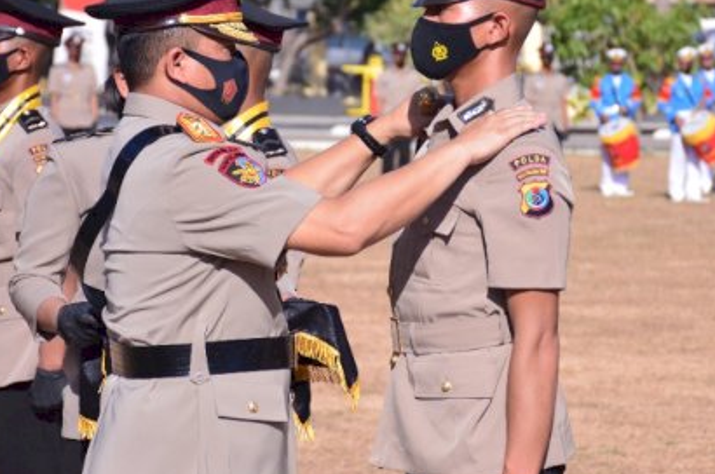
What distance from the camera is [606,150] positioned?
25827 millimetres

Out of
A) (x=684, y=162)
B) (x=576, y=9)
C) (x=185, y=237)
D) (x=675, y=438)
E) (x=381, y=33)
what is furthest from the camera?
(x=381, y=33)

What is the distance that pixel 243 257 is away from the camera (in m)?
4.22

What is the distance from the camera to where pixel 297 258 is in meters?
5.82

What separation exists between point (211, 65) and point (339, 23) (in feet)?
186

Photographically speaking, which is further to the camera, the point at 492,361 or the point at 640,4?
the point at 640,4

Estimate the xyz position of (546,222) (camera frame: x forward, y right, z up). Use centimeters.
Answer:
(438, 40, 3)

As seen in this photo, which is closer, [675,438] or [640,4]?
[675,438]

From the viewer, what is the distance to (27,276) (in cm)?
552

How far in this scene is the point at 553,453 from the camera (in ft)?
15.0

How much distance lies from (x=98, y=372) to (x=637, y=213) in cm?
1956

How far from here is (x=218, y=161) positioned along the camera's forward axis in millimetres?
4239

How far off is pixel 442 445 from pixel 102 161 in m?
1.42

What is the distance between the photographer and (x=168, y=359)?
435 centimetres

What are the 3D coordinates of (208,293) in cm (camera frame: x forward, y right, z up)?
(432, -30, -12)

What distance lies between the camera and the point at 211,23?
177 inches

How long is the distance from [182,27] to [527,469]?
3.89ft

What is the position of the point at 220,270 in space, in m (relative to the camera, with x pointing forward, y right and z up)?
(4.33, -0.28, -0.07)

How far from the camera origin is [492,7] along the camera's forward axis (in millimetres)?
4615

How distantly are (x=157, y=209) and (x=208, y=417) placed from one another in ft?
1.47

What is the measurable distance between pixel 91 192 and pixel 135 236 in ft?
3.92

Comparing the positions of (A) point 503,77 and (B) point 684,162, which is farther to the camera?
(B) point 684,162

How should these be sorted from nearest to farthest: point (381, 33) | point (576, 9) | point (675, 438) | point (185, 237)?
point (185, 237) → point (675, 438) → point (576, 9) → point (381, 33)
